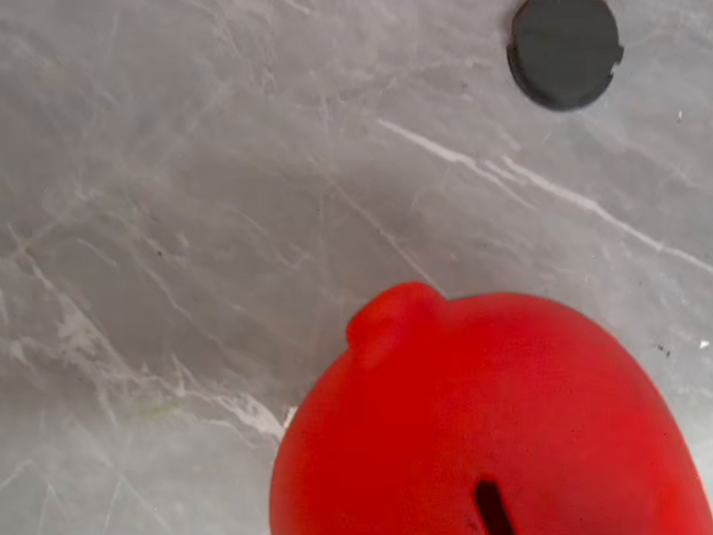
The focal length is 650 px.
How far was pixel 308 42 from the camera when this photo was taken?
8.58 inches

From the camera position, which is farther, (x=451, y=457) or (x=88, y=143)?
(x=88, y=143)

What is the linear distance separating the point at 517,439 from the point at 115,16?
177 mm

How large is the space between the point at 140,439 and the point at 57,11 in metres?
0.122

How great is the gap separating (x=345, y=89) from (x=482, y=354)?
119 mm

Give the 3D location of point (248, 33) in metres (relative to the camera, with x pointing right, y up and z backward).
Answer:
(-0.030, 0.064, -0.220)

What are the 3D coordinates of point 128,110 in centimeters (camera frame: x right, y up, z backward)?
(-6.6, 4.2, -22.2)

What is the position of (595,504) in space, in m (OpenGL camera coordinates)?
(0.043, -0.040, -0.107)

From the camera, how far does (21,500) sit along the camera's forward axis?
0.708ft

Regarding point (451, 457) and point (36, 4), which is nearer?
point (451, 457)

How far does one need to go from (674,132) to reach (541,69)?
48 mm

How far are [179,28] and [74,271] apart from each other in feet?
0.250

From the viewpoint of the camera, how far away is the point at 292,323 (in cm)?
21.2

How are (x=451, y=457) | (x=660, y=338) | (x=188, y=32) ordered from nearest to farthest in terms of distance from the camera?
(x=451, y=457) < (x=660, y=338) < (x=188, y=32)

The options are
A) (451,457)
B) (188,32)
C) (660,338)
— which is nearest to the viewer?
(451,457)

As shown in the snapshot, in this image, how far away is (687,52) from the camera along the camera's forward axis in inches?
8.11

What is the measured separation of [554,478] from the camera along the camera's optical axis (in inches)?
4.28

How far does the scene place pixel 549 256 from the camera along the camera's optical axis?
20.5cm

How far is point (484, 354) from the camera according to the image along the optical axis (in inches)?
4.71

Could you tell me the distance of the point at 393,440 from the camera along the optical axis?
118 millimetres

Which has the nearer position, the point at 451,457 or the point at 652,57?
the point at 451,457

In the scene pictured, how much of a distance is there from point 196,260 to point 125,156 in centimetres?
3.5

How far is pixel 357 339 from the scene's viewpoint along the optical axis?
134mm
